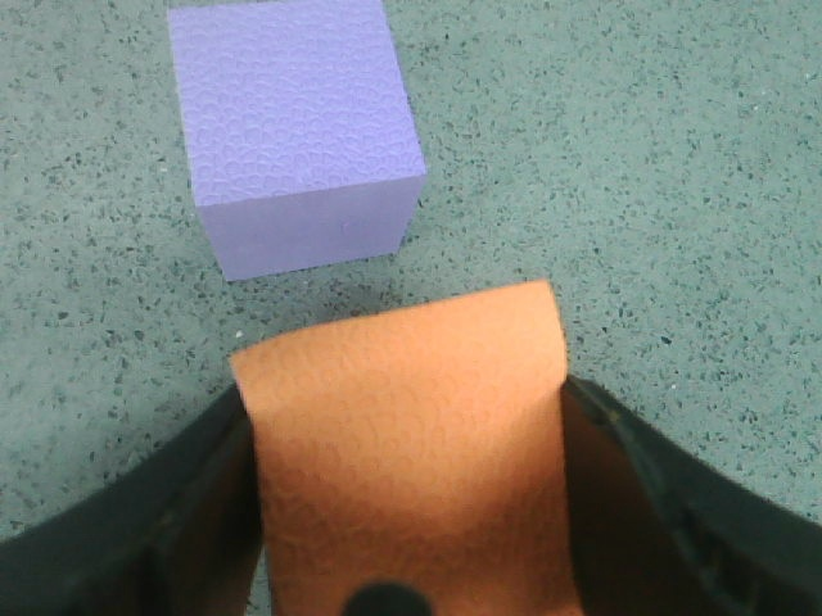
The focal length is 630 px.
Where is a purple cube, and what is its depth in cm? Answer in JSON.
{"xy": [298, 128], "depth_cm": 16.6}
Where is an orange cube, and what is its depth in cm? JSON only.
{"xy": [407, 436], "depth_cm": 10.6}
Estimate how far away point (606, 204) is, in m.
0.242
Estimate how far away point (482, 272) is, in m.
0.225
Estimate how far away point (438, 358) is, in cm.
10.9
